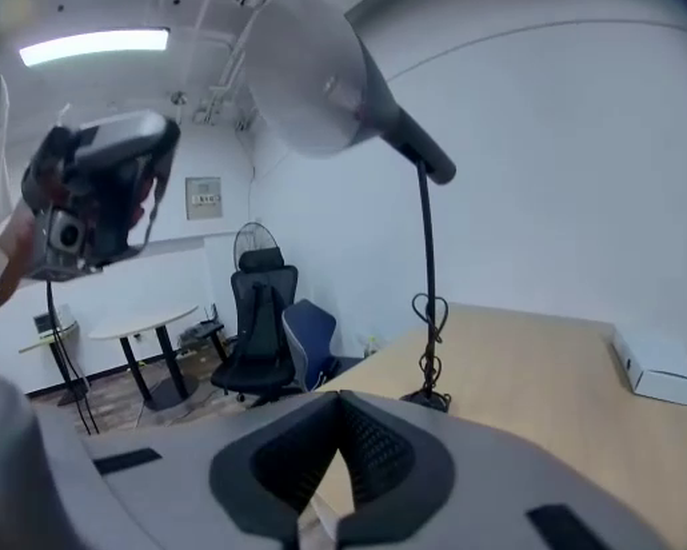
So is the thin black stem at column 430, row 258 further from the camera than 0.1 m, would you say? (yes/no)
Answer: Yes
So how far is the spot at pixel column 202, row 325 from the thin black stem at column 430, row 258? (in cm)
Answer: 270.4 cm
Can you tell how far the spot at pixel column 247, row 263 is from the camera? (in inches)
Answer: 55.6 in
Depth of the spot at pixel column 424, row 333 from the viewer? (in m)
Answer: 0.672 m
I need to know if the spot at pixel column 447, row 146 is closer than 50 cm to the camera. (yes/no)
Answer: No
